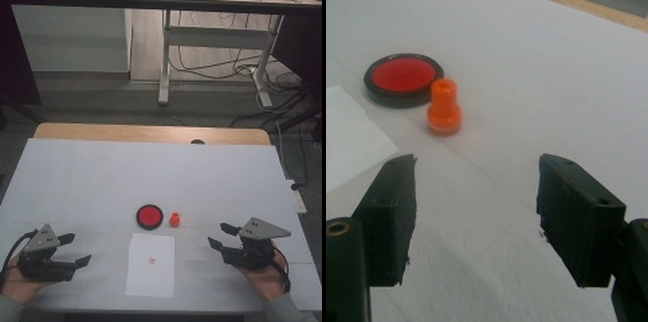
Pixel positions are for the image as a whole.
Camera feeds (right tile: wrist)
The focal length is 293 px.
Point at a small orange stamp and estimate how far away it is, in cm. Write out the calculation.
Location: (444, 106)
Edges: (444, 78), (444, 134)
Size in pixels = 134 - 78 = 56 px
True size ~ 4.0 cm
Depth = focal length * true size / size in pixels = 293 * 4.0 / 56 = 20.9 cm
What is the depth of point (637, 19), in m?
0.41
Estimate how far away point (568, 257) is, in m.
0.08
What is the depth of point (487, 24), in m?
0.35
